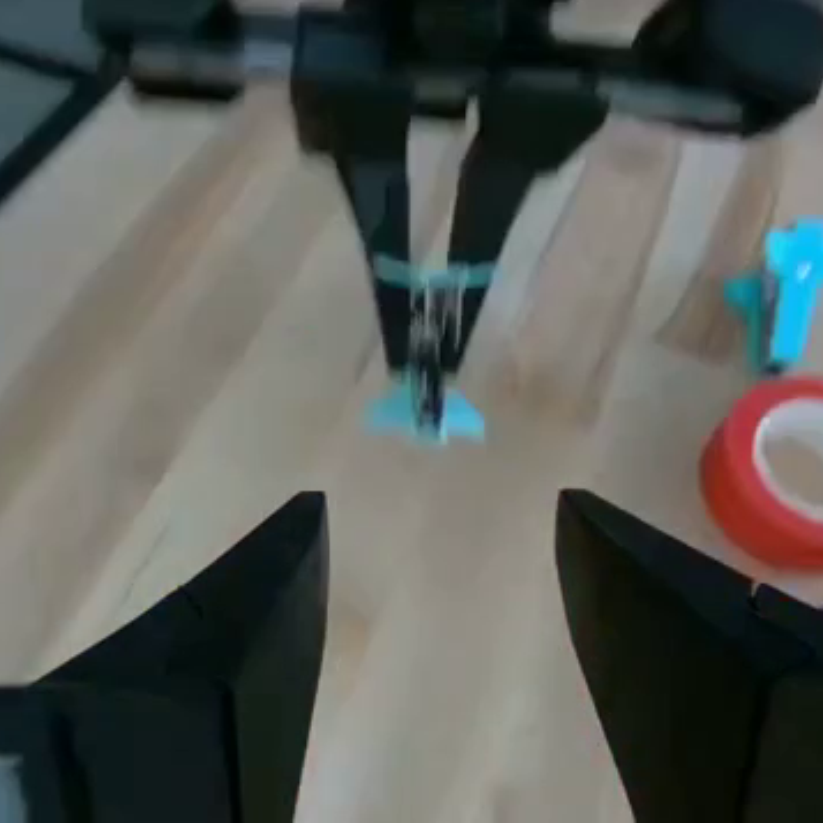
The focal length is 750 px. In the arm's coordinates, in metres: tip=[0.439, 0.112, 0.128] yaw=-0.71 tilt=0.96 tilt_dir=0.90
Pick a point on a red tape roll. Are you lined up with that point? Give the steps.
Red tape roll: at (798, 533)
Where the gripper would land if it went straight down: (449, 728)
Offset right in the image ≈ 0.107 m
Offset up in the image ≈ 0.050 m
Image right, in the arm's axes = (cos(yaw), sin(yaw)) = (cos(-0.71), sin(-0.71)) = (0.758, -0.652)
Image up, in the arm's axes = (-sin(yaw), cos(yaw)) = (0.652, 0.758)
Move = offset right × image right + offset up × image up = 0.107 × (0.758, -0.652) + 0.050 × (0.652, 0.758) = (0.114, -0.032) m
Target = tip + move = (0.439, 0.112) + (0.114, -0.032) = (0.553, 0.080) m
Distance to move = √(0.114² + (-0.032)²) = 0.118 m
Lined up (within 0.02 m)? 0.118 ≥ 0.02, so no
